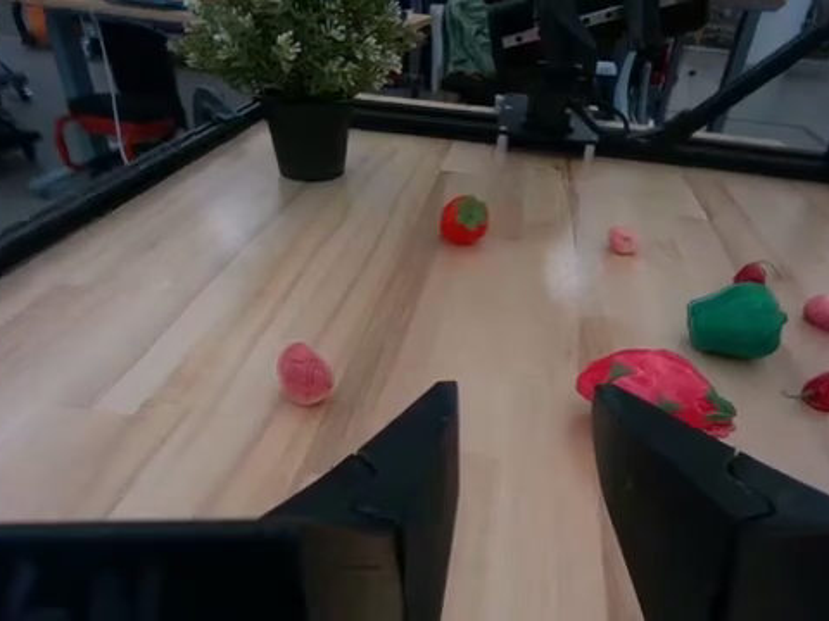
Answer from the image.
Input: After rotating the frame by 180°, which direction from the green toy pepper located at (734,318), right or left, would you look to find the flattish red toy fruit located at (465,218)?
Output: Right.
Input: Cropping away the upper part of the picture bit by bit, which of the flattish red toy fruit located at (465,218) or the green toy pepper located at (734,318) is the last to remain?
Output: The green toy pepper.
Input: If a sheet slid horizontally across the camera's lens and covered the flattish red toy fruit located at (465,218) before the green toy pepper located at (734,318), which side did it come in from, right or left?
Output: Left.
